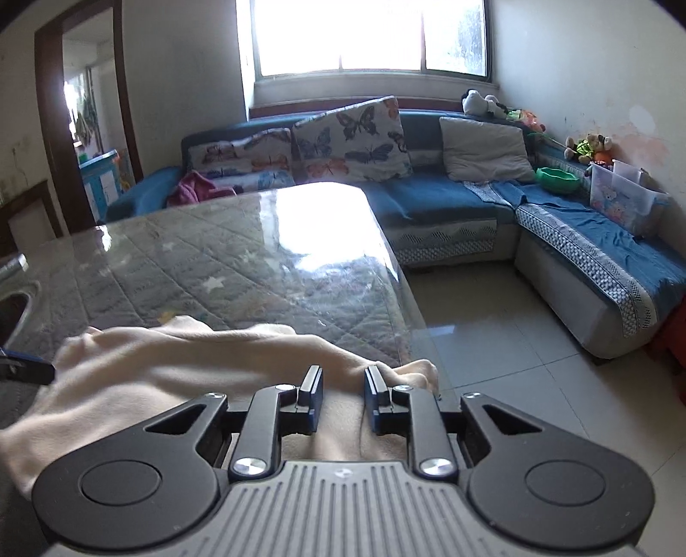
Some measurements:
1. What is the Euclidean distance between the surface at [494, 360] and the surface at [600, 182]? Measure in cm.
About 109.3 centimeters.
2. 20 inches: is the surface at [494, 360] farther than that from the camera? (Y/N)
Y.
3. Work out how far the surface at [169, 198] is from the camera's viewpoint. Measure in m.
About 1.359 meters.
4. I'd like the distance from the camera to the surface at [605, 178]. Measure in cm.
About 108.2 centimeters.
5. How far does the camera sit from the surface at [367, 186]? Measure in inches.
About 60.5 inches.
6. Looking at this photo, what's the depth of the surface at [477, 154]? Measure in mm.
About 1626 millimeters.
